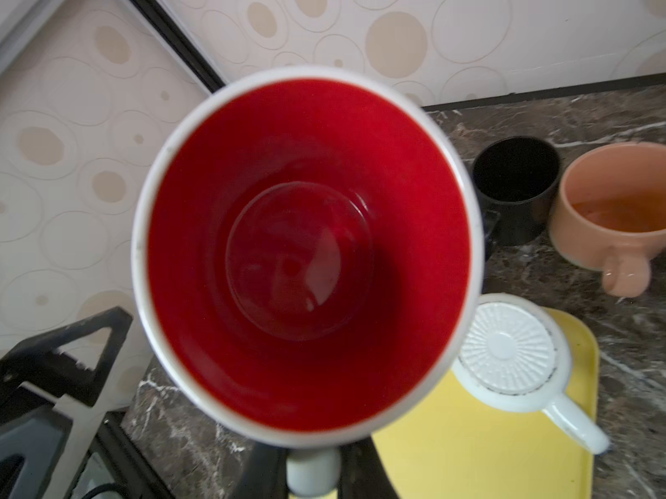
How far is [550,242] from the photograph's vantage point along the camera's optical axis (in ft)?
1.15

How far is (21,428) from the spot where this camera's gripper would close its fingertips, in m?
0.12

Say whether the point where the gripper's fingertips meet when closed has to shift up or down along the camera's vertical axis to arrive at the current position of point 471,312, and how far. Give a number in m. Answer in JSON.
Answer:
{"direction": "up", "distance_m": 0.036}

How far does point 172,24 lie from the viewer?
55.5cm

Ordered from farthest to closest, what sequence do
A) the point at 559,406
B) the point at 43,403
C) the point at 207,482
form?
the point at 207,482 > the point at 559,406 > the point at 43,403

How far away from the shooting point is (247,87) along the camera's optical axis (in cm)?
6.7

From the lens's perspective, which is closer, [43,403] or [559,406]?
[43,403]

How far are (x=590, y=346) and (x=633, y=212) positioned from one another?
145 millimetres

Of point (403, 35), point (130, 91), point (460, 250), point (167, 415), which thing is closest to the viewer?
point (460, 250)

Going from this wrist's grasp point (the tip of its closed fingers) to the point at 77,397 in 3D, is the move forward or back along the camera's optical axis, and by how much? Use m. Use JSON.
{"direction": "forward", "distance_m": 0.107}

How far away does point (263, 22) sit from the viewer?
50.8 centimetres

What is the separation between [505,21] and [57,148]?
28.79 inches

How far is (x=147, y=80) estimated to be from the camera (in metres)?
0.56

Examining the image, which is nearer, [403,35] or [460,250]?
[460,250]

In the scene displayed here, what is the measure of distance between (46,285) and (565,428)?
0.73 meters

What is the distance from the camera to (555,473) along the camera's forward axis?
0.27 metres

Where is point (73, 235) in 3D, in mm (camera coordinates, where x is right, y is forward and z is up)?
(-484, 489, 24)

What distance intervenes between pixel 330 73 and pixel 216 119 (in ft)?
0.10

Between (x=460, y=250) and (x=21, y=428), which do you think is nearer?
(x=460, y=250)

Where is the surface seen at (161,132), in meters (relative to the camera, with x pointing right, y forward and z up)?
(-0.383, 0.597, 0.246)

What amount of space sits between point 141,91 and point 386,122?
68.7cm

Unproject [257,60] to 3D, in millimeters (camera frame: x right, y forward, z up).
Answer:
(-164, 586, 381)

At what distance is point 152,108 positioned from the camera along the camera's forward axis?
0.57 metres

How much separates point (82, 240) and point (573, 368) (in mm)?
754

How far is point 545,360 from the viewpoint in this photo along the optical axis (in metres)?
0.24

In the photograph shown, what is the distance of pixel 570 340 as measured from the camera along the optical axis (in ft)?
0.99

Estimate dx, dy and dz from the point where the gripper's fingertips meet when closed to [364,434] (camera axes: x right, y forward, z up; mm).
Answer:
(14, -34, 12)
